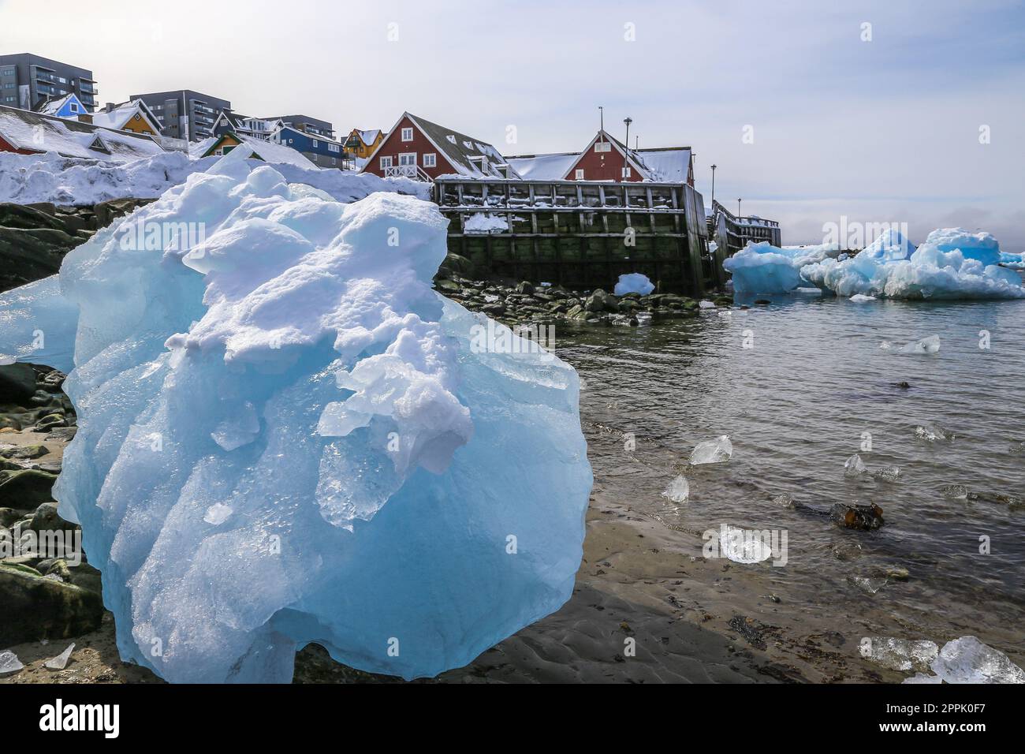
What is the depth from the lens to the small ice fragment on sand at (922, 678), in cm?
320.9
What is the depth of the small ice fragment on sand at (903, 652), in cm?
342.2
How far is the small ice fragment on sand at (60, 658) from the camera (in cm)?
293.4
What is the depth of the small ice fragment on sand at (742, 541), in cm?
462.5
